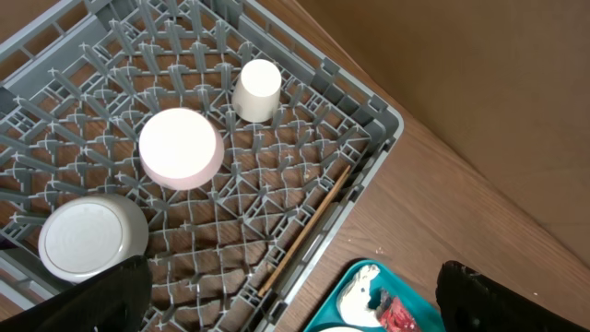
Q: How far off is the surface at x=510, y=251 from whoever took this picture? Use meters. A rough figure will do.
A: Roughly 0.58 meters from the viewpoint.
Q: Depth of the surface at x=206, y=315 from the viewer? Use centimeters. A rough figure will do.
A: It's 43 centimeters away.
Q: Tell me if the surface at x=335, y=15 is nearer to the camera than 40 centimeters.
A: no
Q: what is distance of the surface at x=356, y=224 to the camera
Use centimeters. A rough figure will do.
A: 53 centimeters.
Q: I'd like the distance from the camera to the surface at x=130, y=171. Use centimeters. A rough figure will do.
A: It's about 46 centimeters away.
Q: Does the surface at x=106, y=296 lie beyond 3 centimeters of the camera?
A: yes
